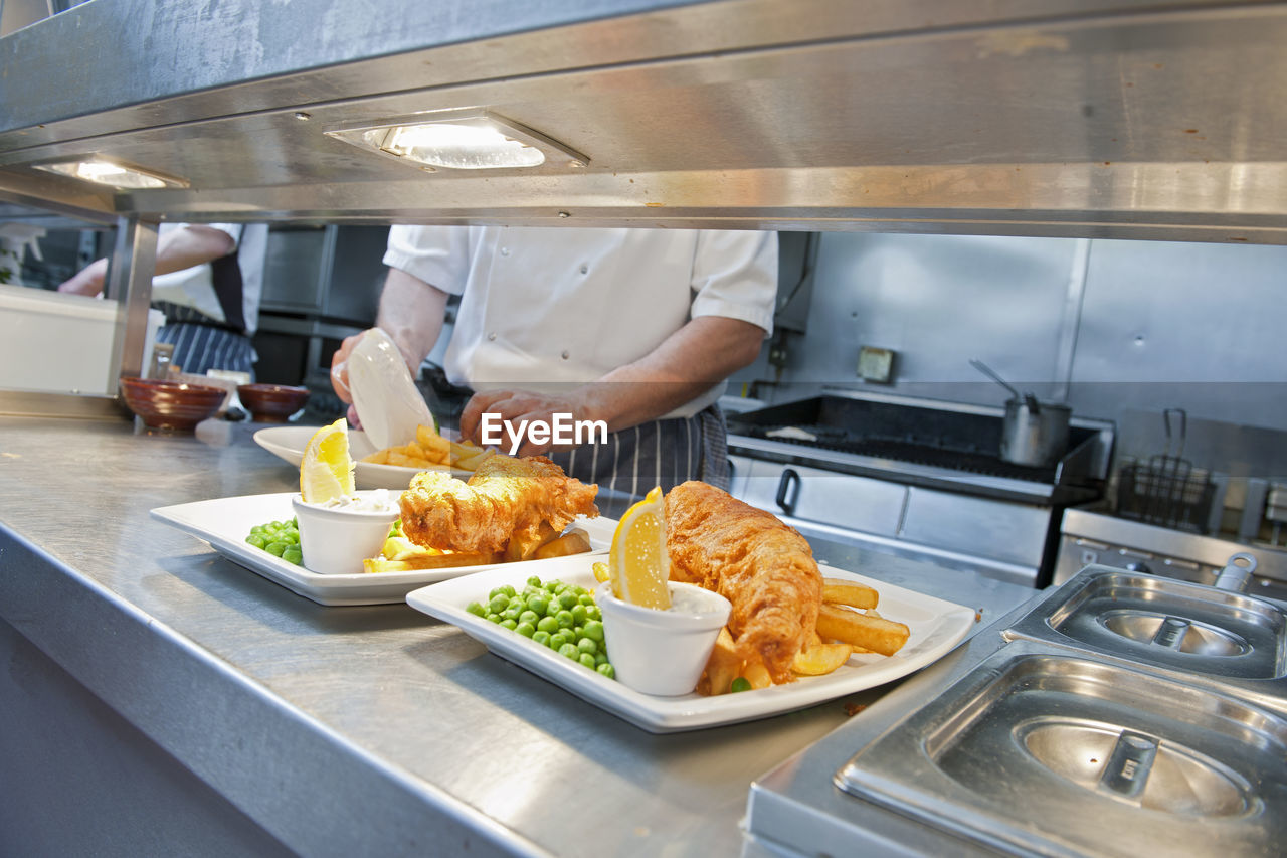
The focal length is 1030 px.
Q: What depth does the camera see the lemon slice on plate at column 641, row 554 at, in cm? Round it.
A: 58
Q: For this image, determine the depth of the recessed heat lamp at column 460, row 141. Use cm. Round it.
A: 77
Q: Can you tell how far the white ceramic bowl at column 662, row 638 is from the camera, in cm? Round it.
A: 55
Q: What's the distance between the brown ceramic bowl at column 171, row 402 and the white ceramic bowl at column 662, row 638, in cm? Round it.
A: 103
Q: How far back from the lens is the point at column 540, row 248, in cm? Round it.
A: 141
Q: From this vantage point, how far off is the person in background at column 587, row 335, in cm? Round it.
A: 139
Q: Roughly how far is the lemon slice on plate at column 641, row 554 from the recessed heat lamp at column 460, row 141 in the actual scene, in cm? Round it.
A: 37
